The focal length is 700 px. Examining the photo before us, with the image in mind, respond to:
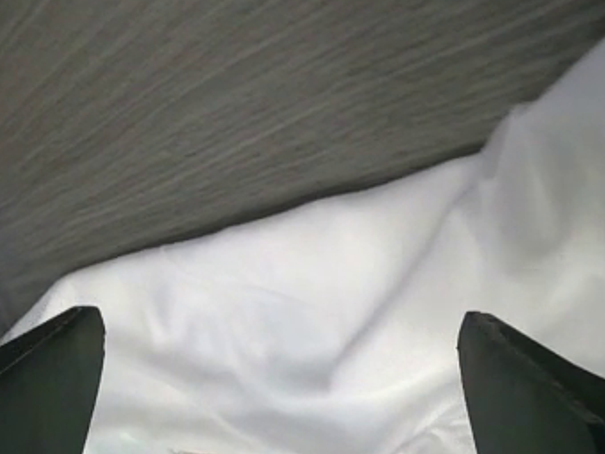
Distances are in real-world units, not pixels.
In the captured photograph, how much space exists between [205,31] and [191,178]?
64 millimetres

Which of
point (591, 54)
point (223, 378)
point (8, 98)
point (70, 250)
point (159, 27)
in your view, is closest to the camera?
point (591, 54)

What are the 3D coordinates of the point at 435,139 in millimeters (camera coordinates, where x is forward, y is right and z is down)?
(192, 36, -24)

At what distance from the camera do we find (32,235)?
41.3 centimetres

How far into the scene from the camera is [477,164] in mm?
182

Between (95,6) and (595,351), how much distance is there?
0.712ft

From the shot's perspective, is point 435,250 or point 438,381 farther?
point 438,381

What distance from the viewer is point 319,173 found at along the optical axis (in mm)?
228

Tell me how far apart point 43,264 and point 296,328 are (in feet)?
0.72

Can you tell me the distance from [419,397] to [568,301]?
72 mm

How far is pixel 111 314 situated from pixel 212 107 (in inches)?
6.65

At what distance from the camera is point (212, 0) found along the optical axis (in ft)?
0.75

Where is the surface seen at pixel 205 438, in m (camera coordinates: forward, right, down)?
(0.364, -0.051, 0.112)

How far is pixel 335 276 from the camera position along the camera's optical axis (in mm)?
237

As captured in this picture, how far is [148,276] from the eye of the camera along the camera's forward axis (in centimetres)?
32.6

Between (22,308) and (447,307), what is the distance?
364 millimetres

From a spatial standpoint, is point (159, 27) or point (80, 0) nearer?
point (159, 27)

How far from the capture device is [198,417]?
0.36 metres

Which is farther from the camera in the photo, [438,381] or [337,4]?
[438,381]

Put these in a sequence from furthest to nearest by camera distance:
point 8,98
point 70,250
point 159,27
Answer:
point 70,250, point 8,98, point 159,27

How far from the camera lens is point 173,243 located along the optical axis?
30.8cm

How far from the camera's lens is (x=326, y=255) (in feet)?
0.77

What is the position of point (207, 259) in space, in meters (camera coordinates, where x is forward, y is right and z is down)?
(0.285, -0.039, 0.013)
